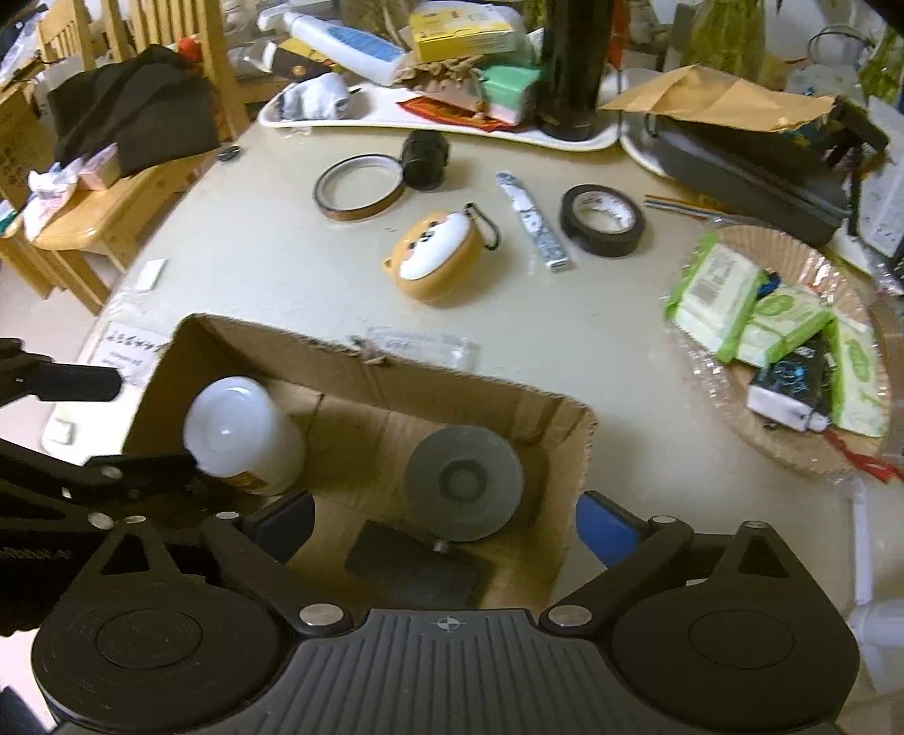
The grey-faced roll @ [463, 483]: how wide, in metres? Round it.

Roughly 0.06 metres.

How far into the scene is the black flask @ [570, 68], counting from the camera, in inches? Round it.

Somewhere near 12 inches.

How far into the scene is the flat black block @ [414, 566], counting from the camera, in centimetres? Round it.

It's about 21 centimetres away.

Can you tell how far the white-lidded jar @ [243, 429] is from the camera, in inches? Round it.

I'd say 8 inches.

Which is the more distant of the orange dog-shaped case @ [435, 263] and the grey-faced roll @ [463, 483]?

The more distant is the orange dog-shaped case.

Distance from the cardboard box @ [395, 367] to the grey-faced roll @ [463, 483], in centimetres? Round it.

My estimate is 6 centimetres.

